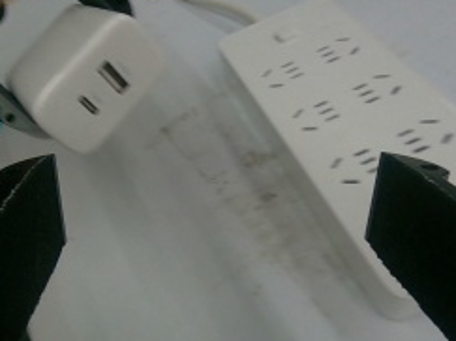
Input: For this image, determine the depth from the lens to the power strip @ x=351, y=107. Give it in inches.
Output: Approximately 9.1 inches.
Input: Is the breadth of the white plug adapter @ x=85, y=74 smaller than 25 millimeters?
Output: no
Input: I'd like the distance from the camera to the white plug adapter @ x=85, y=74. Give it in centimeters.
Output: Looks like 13.1 centimeters.
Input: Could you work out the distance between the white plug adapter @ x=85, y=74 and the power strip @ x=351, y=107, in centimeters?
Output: ~16.1 centimeters
